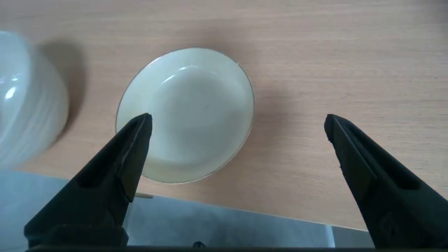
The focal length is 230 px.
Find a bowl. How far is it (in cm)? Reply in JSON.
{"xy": [28, 98], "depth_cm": 20.3}
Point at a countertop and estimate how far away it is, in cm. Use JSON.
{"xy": [336, 56], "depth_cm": 22.9}
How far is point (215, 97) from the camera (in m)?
0.234
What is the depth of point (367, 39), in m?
0.230
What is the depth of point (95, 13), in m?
0.327
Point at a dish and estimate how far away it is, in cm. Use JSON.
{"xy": [185, 116], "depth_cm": 23.3}
